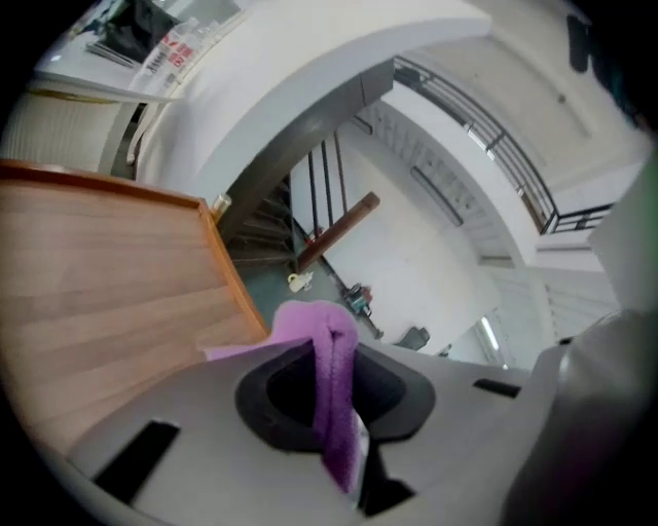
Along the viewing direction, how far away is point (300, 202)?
3.176 m
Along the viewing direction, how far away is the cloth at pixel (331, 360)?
0.083 m
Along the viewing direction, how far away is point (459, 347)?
2.433 m
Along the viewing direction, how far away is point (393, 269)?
2.794 m
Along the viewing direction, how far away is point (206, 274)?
0.159 m
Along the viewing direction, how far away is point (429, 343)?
2.611 m
